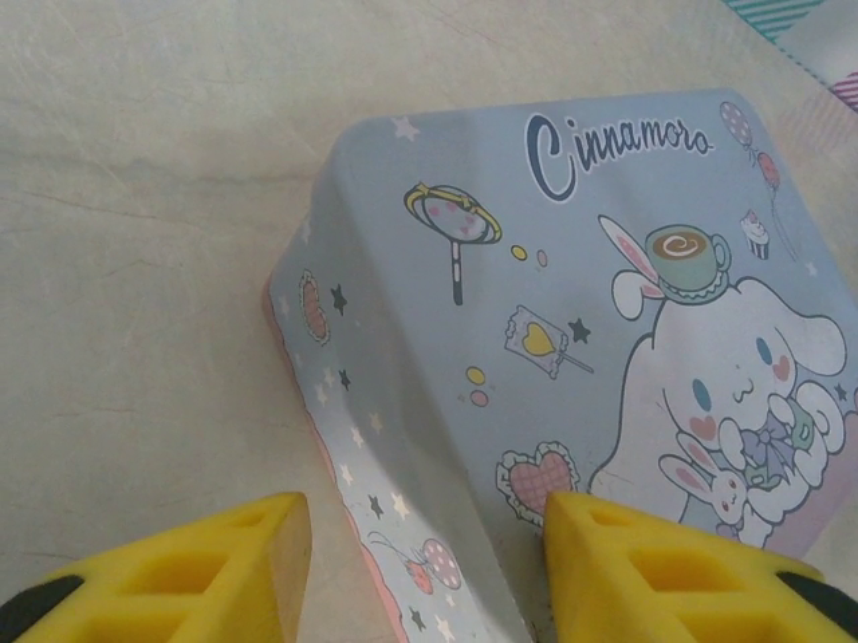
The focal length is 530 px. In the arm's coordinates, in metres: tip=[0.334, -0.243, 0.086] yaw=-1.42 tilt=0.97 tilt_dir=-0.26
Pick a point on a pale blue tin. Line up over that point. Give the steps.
Pale blue tin: pixel (536, 295)
Going straight down, the gripper lands at: (303, 530)
Gap right in the image: about 0.022 m
Gap up in the image: about 0.045 m
Image right, in the arm's axes = (cos(yaw), sin(yaw)) = (cos(-1.42), sin(-1.42)) = (0.150, -0.989)
Image up, in the arm's axes = (-sin(yaw), cos(yaw)) = (0.989, 0.150)
Move = gap right * image right + gap up * image up = 0.022 * (0.150, -0.989) + 0.045 * (0.989, 0.150) = (0.048, -0.015) m
Target = tip + move = (0.334, -0.243) + (0.048, -0.015) = (0.382, -0.258) m
Length of the move = sqrt(0.048^2 + (-0.015)^2) = 0.050 m
Already lined up (within 0.02 m)? 0.050 >= 0.02, so no
